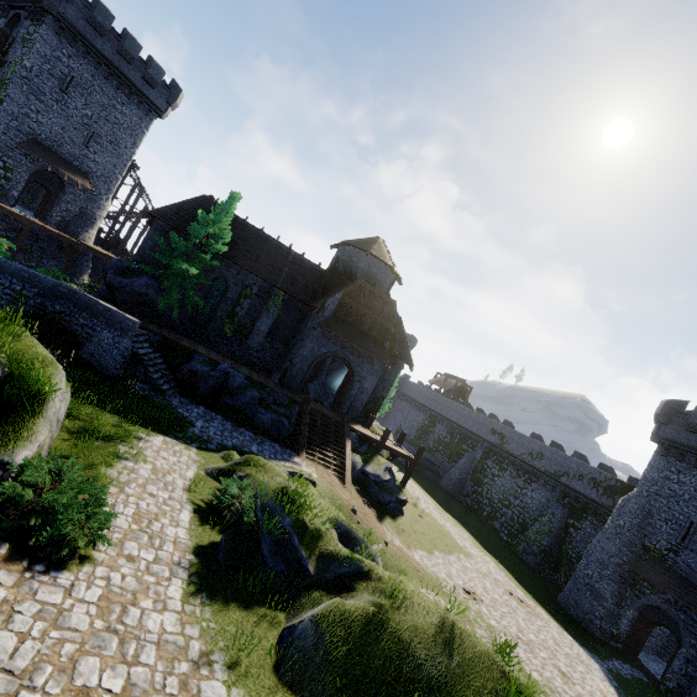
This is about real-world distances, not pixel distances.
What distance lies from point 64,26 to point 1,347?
35.3 meters

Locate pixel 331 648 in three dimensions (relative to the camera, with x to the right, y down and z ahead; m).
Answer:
(-0.30, 5.12, 6.73)

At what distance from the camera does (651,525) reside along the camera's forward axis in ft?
90.4

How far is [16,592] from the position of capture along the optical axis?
5.28 m

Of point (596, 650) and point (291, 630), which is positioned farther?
point (596, 650)

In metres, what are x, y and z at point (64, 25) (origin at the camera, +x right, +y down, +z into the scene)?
(-21.15, -24.05, 28.87)

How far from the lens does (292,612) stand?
307 inches

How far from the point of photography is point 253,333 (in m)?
28.4

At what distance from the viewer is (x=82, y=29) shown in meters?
29.6

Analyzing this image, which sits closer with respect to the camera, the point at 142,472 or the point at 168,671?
the point at 168,671

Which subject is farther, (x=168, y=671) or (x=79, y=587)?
(x=79, y=587)

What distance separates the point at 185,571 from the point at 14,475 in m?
3.55

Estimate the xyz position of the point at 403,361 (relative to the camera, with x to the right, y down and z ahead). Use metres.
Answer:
(4.43, 1.06, 32.49)

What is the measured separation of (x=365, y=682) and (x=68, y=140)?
41698 mm

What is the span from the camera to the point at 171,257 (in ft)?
77.8

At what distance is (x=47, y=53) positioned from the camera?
2901 cm

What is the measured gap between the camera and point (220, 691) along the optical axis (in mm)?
5500

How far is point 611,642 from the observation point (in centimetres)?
2614

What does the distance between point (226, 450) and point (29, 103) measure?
107 ft

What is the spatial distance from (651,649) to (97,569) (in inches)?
1568

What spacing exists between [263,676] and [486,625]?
54.5ft

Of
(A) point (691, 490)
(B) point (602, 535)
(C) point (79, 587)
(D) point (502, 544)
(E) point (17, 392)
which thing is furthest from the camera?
(D) point (502, 544)

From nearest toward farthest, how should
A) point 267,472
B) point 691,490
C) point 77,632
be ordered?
1. point 77,632
2. point 267,472
3. point 691,490
